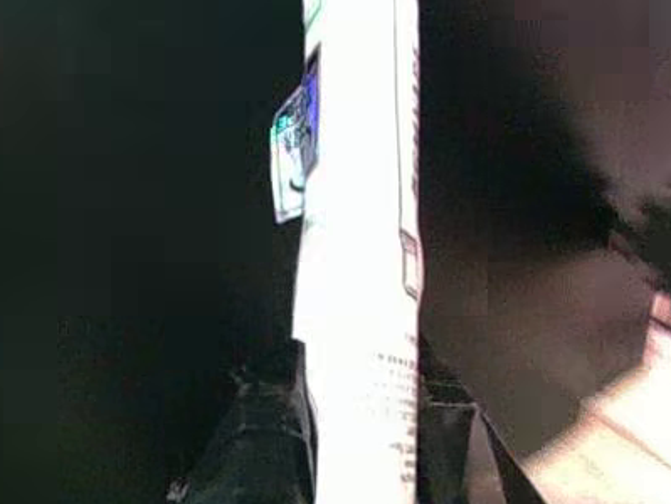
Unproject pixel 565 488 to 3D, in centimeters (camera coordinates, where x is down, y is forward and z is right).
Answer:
(30.4, 89.0, 29.3)

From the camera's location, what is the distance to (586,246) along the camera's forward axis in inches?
34.25

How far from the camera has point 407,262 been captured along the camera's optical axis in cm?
8.3

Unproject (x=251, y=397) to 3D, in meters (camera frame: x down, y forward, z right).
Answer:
(0.017, 0.080, -0.010)

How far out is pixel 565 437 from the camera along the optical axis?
0.952 meters

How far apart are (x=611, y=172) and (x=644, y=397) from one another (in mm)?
343

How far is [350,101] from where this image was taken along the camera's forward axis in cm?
8.8

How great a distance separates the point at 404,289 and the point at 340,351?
11 millimetres

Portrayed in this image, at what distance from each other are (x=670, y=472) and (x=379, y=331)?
0.957m

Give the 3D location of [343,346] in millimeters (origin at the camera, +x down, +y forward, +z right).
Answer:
(11, 76, 1)

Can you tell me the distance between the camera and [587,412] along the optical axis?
98.3 centimetres

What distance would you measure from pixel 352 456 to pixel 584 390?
1014mm

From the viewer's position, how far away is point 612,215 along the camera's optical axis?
2.900 ft

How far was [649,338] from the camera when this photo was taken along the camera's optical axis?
42.39 inches

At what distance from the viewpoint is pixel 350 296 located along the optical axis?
0.078 m

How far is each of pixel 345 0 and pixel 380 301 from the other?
0.042 metres

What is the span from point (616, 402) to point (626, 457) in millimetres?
91

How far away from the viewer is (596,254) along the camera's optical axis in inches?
35.17
